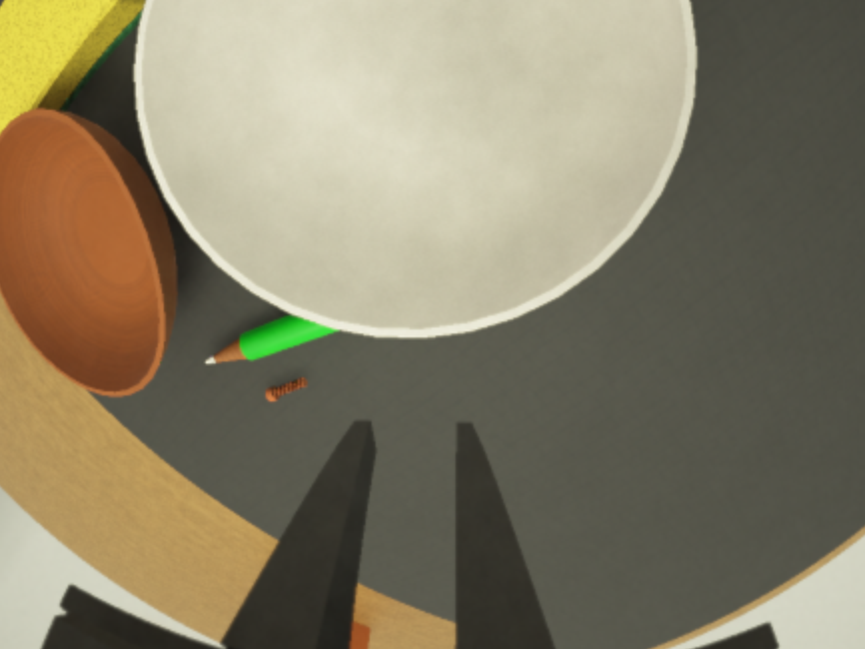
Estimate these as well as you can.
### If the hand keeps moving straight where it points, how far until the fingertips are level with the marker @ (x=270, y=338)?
About 3.3 in.

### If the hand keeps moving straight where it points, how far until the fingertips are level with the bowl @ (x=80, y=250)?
About 3.8 in.

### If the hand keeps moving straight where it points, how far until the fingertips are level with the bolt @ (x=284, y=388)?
About 3.6 in.

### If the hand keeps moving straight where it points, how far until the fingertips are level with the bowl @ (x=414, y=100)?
About 3.8 in.

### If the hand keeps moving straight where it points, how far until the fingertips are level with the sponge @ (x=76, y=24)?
About 3.0 in.

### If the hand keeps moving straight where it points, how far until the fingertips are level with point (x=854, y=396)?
About 3.7 in.

